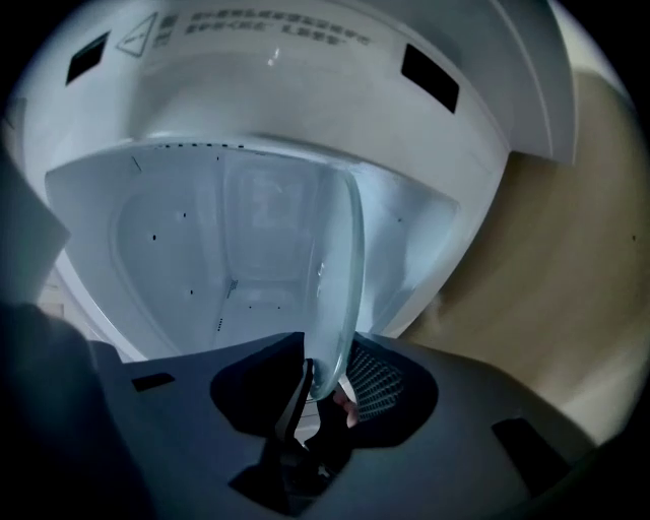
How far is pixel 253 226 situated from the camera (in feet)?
0.967

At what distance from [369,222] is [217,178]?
0.254 meters

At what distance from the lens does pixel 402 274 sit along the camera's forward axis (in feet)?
0.276

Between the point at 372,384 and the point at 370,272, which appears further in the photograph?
the point at 370,272

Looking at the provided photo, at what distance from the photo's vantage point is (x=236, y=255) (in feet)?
1.018

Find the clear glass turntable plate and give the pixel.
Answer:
[340, 265]

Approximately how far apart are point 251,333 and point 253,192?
0.893 feet

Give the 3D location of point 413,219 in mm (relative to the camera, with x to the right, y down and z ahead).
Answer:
(48, -21, 75)

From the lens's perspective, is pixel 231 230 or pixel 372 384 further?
pixel 231 230

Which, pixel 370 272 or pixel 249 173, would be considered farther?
pixel 249 173

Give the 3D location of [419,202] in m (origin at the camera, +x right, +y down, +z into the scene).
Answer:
(0.049, -0.029, 0.070)

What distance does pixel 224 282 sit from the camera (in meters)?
0.298

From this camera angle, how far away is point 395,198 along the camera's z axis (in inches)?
3.45

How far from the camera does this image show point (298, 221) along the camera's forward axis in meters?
0.316

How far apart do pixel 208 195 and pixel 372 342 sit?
0.957ft

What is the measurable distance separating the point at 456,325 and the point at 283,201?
1.027ft

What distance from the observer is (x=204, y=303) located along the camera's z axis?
8.63 inches

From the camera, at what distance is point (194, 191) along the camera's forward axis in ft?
0.549
